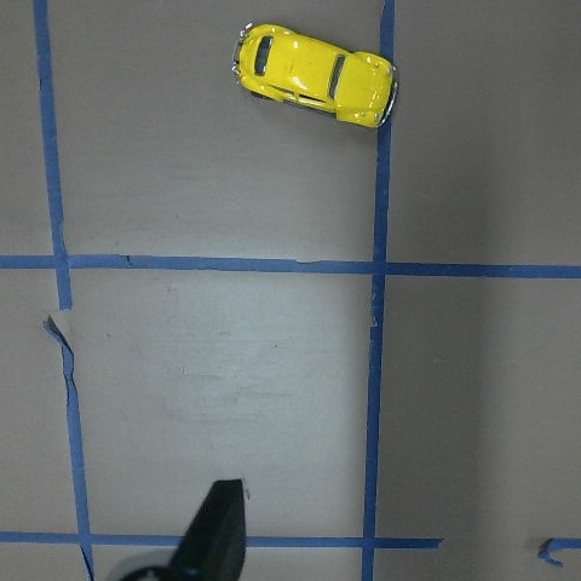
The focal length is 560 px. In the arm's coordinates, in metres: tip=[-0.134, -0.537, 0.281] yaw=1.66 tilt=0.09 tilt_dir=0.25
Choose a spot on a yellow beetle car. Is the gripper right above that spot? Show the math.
Yellow beetle car: at (282, 65)
Spot straight below the gripper: (378, 294)
Offset right in the picture ≈ -0.066 m
Offset up in the picture ≈ 0.165 m
Picture right, in the arm's axes = (cos(yaw), sin(yaw)) = (cos(1.66), sin(1.66)) = (-0.089, 0.996)
Picture up, in the arm's axes = (-sin(yaw), cos(yaw)) = (-0.996, -0.089)
Move = offset right * picture right + offset up * picture up = -0.066 * (-0.089, 0.996) + 0.165 * (-0.996, -0.089) = (-0.158, -0.080) m
Goal = tip + move = (-0.134, -0.537) + (-0.158, -0.080) = (-0.292, -0.617) m
Distance to move = sqrt((-0.158)^2 + (-0.080)^2) = 0.177 m
Lined up (within 0.02 m)? 0.177 >= 0.02, so no
